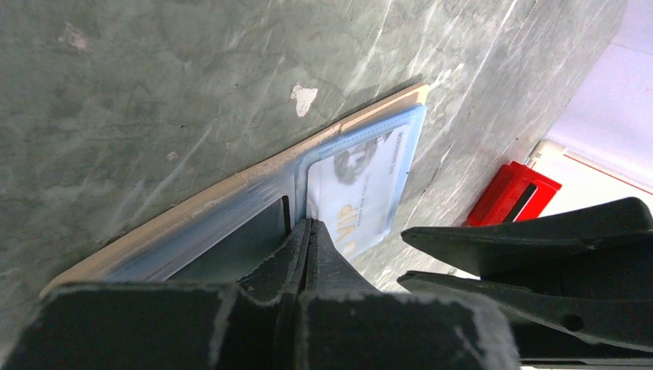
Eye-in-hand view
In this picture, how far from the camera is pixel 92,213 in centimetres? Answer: 7.9 cm.
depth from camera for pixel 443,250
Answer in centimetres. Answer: 20.4 cm.
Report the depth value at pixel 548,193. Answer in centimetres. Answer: 49.1 cm.
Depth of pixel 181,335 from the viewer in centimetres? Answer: 3.1 cm.
